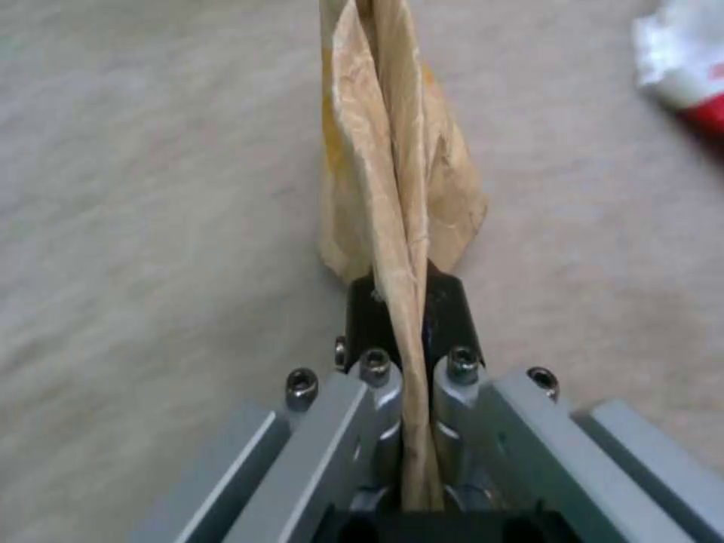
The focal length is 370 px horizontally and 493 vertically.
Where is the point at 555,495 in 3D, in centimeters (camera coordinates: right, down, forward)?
(3.4, 2.9, 6.4)

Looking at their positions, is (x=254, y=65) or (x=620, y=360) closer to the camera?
(x=620, y=360)

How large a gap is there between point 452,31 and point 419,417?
0.600 feet

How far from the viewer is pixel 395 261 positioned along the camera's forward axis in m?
0.104

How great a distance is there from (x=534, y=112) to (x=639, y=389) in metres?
0.114

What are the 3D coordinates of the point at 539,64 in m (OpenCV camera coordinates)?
(0.104, -0.092, 0.215)

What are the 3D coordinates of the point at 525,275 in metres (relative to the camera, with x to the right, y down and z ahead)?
(0.067, 0.001, 0.151)

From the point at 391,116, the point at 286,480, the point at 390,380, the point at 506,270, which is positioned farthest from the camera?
the point at 506,270

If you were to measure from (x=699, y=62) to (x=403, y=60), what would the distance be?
186mm

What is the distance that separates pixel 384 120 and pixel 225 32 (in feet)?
0.367

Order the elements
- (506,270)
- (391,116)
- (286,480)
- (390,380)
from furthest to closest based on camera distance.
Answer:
(506,270)
(391,116)
(390,380)
(286,480)

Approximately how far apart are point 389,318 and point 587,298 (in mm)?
96

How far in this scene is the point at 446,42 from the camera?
0.208m

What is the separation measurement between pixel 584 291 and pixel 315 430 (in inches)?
5.16

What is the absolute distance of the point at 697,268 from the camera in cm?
16.9

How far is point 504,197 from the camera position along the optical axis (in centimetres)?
16.7

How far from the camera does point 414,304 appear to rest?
102 millimetres

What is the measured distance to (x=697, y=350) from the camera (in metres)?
0.150

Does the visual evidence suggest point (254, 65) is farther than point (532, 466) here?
Yes

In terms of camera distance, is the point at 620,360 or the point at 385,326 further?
the point at 620,360

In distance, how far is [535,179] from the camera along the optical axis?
175 millimetres

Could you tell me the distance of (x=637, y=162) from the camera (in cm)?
19.3

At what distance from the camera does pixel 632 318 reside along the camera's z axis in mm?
152
